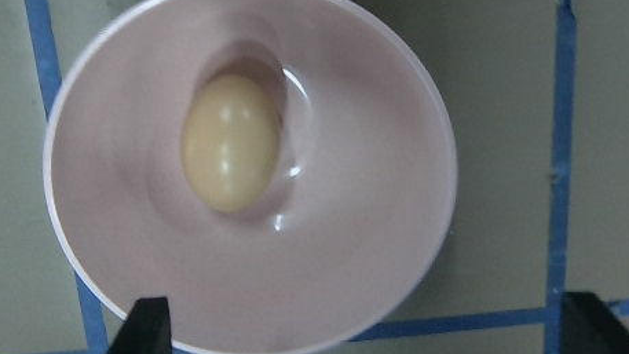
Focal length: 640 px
What's the spacing between the jaw tips and the egg seen at 231,123?
a. 55 mm
b. 116 mm
b.
